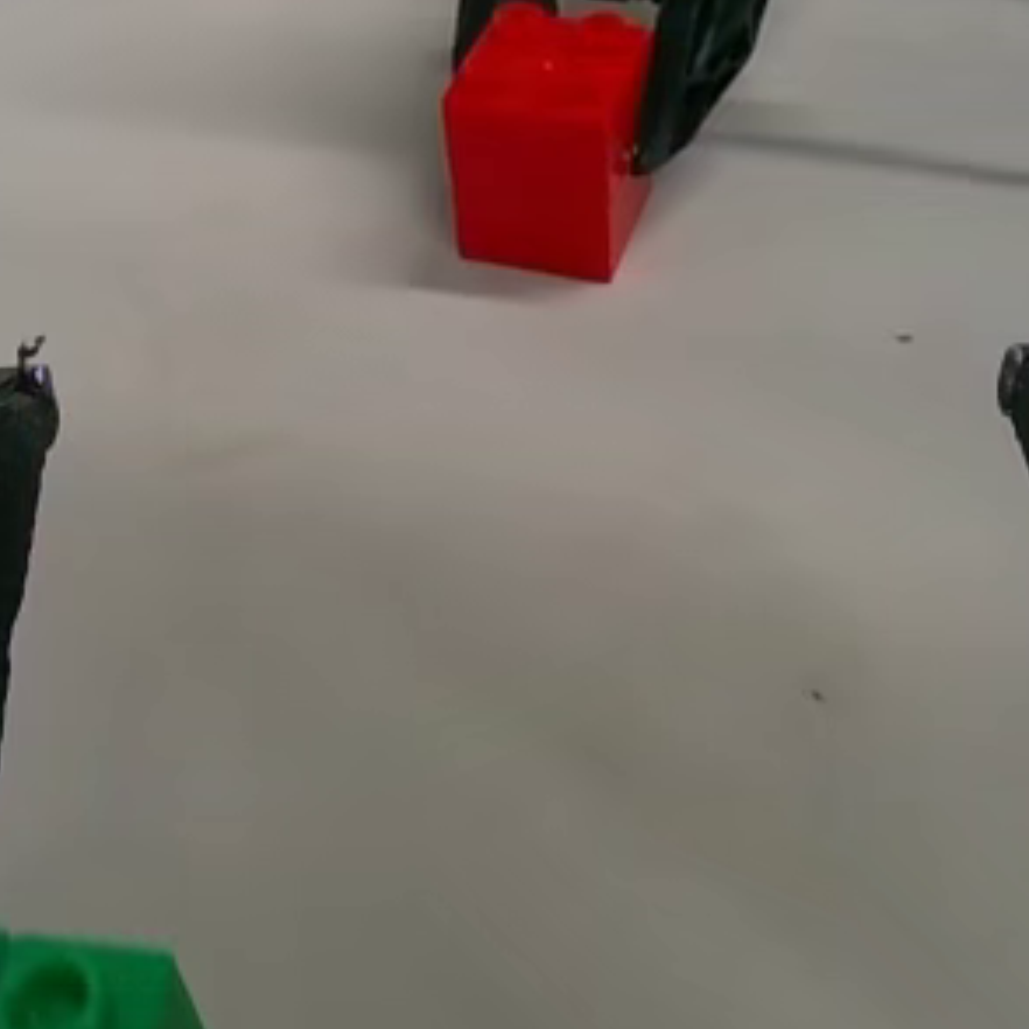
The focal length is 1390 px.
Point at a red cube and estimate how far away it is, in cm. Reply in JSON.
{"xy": [537, 113], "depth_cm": 23.8}
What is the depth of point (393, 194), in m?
0.301
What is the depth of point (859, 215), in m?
0.272
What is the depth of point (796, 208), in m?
0.277
